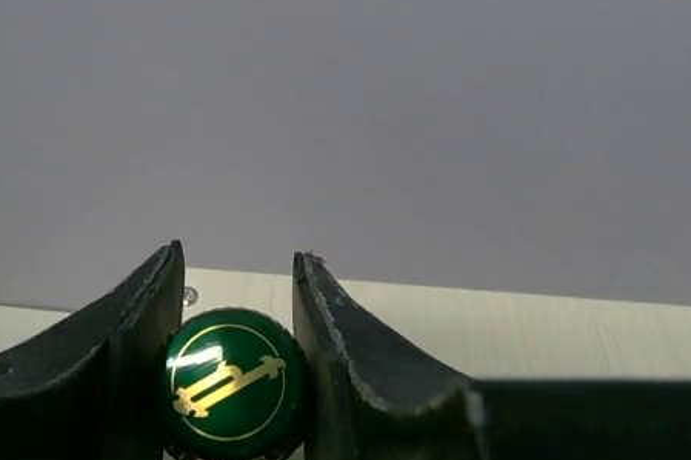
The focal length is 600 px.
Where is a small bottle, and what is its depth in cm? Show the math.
Location: (231, 402)
Edges: (163, 432), (302, 432)
Apparent span = 302 - 163 = 139 px
True span: about 2.5 cm
Distance from the camera = focal length * true span / apparent span = 600 * 2.5 / 139 = 10.8 cm
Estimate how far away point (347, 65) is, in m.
0.433
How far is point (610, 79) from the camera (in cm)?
42.0
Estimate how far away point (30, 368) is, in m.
0.077
